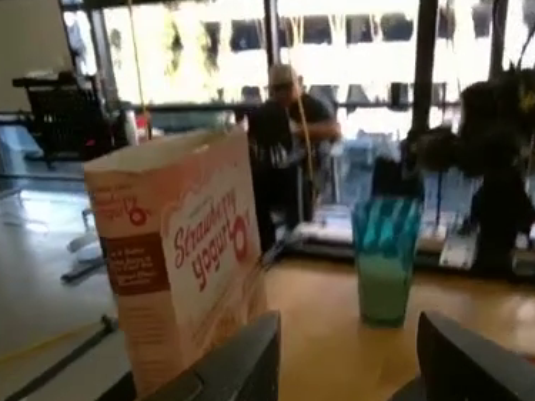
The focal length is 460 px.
Operator: What's the spacing between the jaw tips and the bag located at column 169, row 186?
Robot: 21.6 cm
